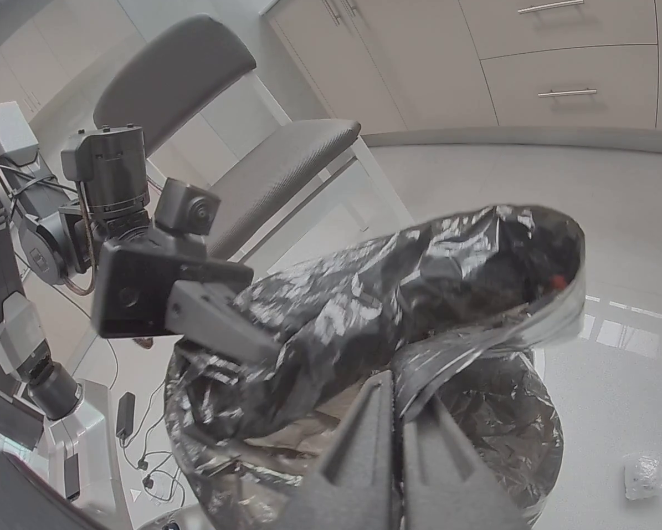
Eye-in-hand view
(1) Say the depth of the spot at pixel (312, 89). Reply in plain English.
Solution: The depth is 115 cm.
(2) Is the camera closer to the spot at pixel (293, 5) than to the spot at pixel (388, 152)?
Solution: yes
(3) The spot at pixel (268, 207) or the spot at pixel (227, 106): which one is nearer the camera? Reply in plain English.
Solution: Looks like the spot at pixel (268, 207).
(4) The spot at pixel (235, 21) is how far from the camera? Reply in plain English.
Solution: 88 cm from the camera.
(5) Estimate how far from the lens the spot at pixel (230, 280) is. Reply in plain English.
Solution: Depth: 20 cm.
